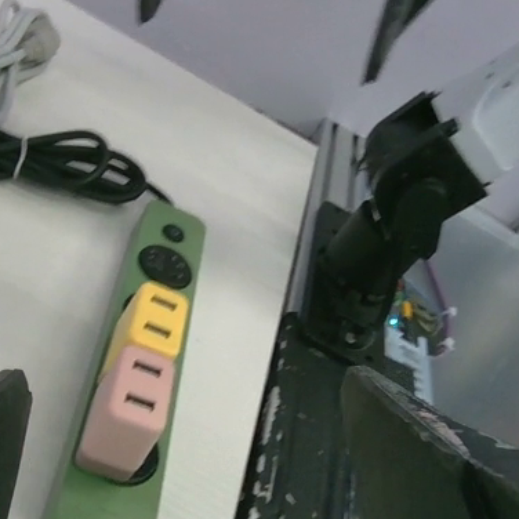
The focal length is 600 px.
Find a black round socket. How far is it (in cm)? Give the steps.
Location: (164, 265)
Opposite edges: (139, 253), (192, 279)
Size in the image = √((192 − 139)² + (279 − 253)²) = 59 px
True size ≈ 3.7 cm
Distance from the camera = focal length × true size / size in the image = 600 × 3.7 / 59 = 37.6 cm
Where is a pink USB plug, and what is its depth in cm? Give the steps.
Location: (124, 427)
Opposite edges: (107, 478), (150, 351)
Size in the image = √((150 − 107)² + (478 − 351)²) = 134 px
True size ≈ 5.7 cm
Distance from the camera = focal length × true size / size in the image = 600 × 5.7 / 134 = 25.5 cm
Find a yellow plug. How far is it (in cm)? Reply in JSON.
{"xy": [152, 320], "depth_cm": 27.4}
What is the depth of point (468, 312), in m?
0.570
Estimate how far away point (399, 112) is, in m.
0.432
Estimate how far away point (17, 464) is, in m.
0.139
